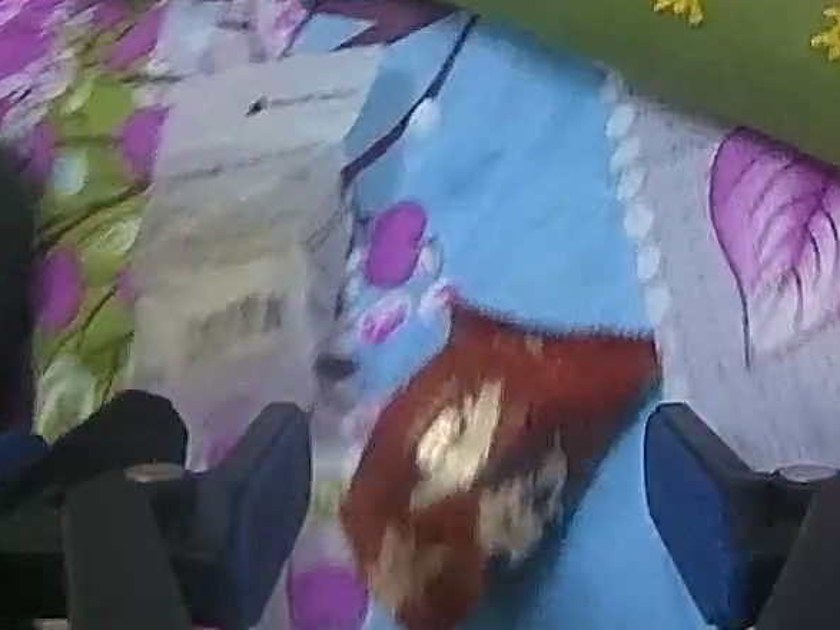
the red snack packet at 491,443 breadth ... 4.2 cm
